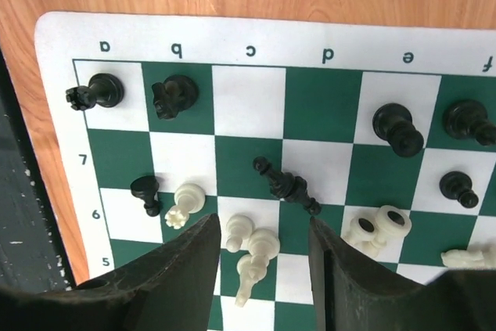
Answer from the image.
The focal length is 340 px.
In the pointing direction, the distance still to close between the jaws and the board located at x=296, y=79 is 6.3 cm.
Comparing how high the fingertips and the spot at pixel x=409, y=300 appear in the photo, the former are higher.
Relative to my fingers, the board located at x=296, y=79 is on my right.
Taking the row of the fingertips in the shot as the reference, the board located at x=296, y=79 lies above it.
